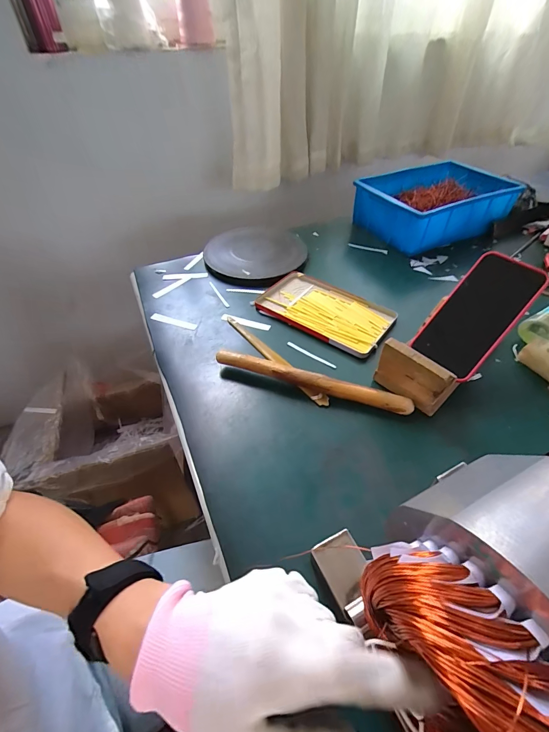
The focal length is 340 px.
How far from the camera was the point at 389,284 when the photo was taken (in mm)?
645

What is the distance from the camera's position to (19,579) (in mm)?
243

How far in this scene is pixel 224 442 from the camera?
379 mm

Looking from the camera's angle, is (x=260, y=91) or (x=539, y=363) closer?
(x=539, y=363)

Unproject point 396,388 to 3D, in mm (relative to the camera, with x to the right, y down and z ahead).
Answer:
(150, 27, 412)

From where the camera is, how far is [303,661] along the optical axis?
16.8 cm

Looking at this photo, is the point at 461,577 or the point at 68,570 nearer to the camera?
the point at 461,577

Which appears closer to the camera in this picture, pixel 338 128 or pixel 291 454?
pixel 291 454

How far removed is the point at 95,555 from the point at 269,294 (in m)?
0.42

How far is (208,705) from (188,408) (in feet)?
0.90

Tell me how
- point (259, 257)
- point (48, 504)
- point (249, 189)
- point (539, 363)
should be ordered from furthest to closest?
point (249, 189) > point (259, 257) > point (539, 363) > point (48, 504)

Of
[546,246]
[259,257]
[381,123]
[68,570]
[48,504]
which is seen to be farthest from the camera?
[381,123]

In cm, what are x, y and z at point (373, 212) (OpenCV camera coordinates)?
(20.2, -31.2, 68.2)

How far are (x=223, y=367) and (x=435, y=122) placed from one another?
1.09m

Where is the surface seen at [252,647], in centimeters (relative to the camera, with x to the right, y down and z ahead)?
(-1.1, 14.8, 17.7)

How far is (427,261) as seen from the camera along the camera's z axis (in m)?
0.63

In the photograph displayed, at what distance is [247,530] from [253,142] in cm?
83.8

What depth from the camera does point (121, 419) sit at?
103.2 centimetres

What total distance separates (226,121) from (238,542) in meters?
0.97

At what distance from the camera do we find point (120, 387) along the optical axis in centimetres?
102.1

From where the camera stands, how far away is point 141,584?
0.23m

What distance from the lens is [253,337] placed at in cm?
48.5

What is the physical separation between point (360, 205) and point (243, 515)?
647 millimetres
